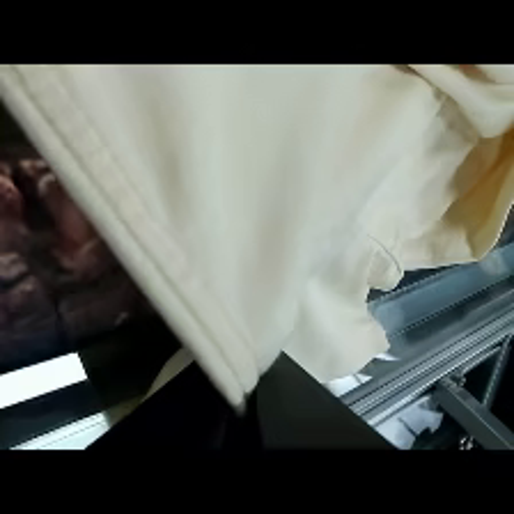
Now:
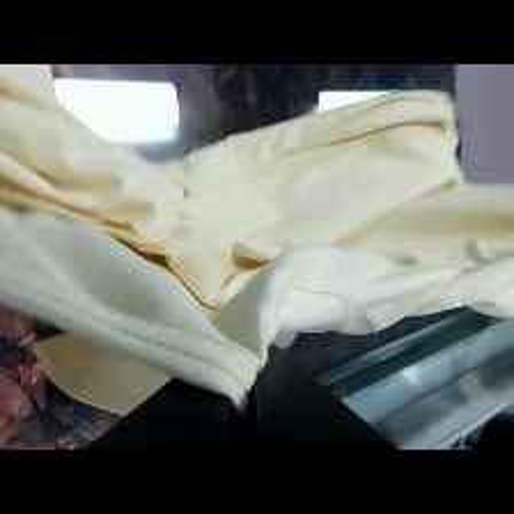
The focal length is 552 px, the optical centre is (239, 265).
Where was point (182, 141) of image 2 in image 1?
out of view
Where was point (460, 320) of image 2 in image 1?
out of view
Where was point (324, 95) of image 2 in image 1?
out of view
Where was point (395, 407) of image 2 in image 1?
[456, 300]
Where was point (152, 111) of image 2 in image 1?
out of view
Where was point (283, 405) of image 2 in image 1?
on the gripper
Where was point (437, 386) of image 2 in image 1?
[500, 281]
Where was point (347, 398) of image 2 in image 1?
[416, 284]
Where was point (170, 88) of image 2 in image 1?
out of view
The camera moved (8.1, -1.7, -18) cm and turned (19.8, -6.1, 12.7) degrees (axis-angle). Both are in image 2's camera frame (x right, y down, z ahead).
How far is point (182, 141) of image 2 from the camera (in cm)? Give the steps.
Match in image 1: out of view, so can't triangulate
Depth ≈ 42.7 cm
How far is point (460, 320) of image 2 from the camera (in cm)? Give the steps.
Match in image 1: out of view, so can't triangulate
Depth ≈ 66.9 cm
